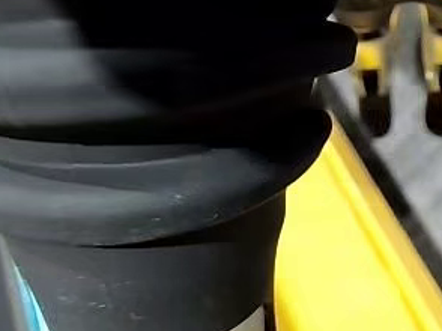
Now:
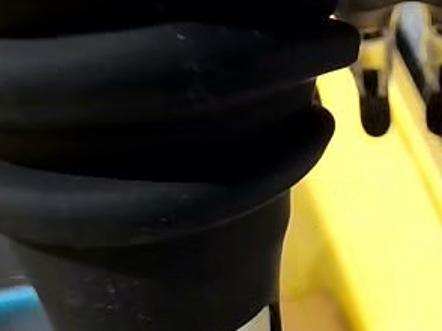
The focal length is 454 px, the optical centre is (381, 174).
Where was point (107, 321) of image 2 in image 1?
on the gripper
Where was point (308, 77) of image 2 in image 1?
on the gripper
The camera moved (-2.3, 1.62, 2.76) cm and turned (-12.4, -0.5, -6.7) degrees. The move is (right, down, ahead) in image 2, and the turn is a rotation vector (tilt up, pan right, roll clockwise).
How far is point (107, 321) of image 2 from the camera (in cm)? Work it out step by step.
Same point in image 1: it moves with the camera, so can't triangulate
Depth ≈ 6.8 cm
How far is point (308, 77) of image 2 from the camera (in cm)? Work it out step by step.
Same point in image 1: it moves with the camera, so can't triangulate
Depth ≈ 6.8 cm
